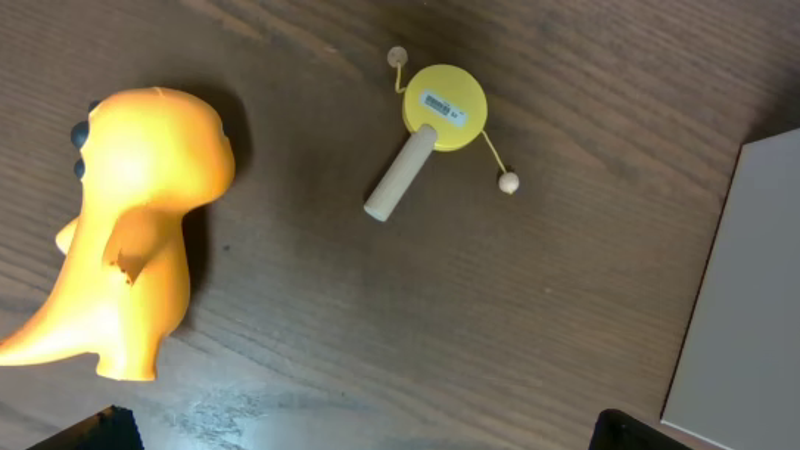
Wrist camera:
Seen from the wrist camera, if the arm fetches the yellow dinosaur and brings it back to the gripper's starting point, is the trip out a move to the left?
Yes.

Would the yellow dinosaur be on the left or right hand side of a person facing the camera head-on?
Right.

